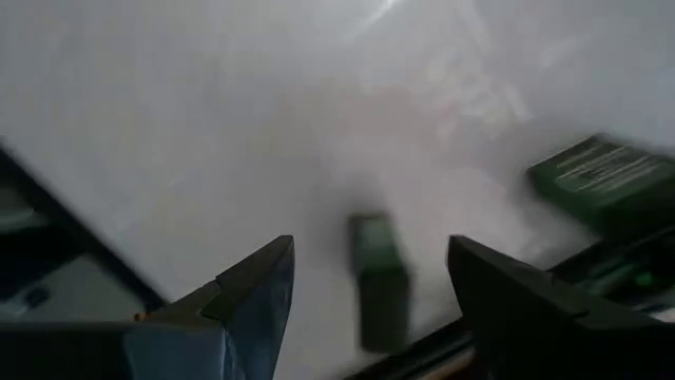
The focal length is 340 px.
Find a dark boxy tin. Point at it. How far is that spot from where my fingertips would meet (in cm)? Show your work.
Where the fingertips would meet: at (374, 250), depth ~ 10.9 cm
Dark boxy tin: at (381, 280), depth ~ 18.6 cm
Forward = object depth - fingertip depth = 18.6 - 10.9 = 7.7 cm
Right of the fingertips ~ 1.1 cm
Down from the fingertips ~ 3.0 cm
Distance = sqrt(forward**2 + right**2 + down**2) = sqrt(7.7**2 + 1.1**2 + 3.0**2) = 8.3 cm
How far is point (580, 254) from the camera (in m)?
0.275
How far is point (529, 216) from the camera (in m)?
0.264
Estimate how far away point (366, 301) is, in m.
0.190
